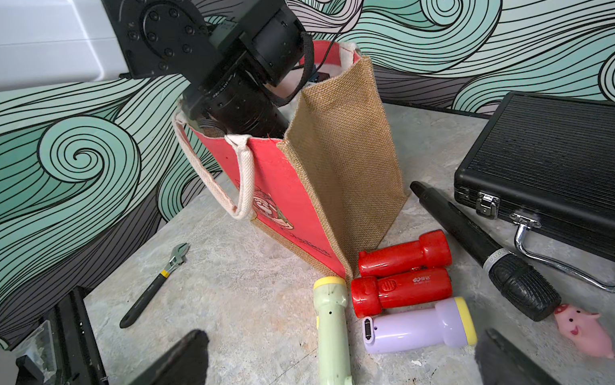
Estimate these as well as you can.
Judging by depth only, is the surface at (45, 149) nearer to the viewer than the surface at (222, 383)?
No.
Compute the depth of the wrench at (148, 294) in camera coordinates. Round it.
The depth is 52 centimetres.
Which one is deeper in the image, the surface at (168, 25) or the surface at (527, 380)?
The surface at (168, 25) is the farther one.
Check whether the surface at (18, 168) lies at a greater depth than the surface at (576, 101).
Yes.
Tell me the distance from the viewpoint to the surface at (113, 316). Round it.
Looks like 53 centimetres.
